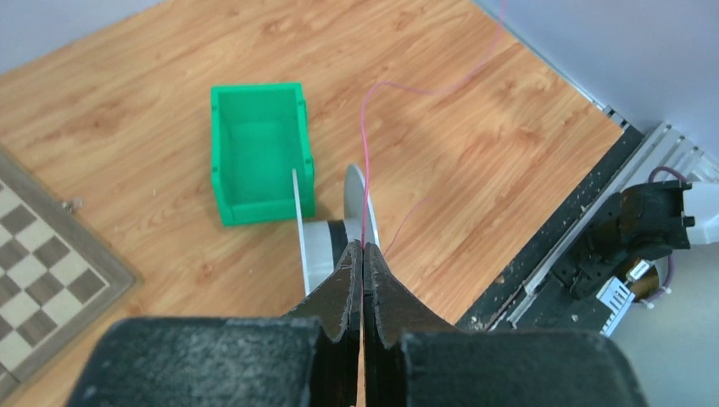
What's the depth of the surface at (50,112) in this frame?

Seen from the camera, the surface at (50,112) lies at a depth of 52.0 centimeters.

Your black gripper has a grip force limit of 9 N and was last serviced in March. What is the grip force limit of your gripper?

9 N

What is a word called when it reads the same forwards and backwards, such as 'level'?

A word that reads the same both ways is called a palindrome.

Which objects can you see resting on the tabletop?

A plastic bin, a white spool-like object, a checkered board

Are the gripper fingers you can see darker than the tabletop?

Yes, they are.

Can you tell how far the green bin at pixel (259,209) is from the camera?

The estimated depth of the green bin at pixel (259,209) from the camera is 47.0 centimeters.

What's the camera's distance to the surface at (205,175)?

From the viewpoint of this photo, the surface at (205,175) is 52.1 centimeters away.

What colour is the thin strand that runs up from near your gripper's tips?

The thin strand is pink.

